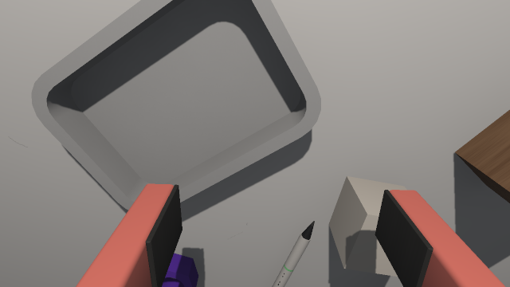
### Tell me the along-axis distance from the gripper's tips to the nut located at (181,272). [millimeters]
65 millimeters

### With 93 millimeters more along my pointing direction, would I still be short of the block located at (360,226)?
no

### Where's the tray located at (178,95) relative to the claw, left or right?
left

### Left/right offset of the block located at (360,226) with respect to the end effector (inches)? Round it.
2 inches right

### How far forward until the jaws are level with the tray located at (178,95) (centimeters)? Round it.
7 centimeters

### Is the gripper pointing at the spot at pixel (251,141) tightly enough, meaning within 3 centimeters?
yes

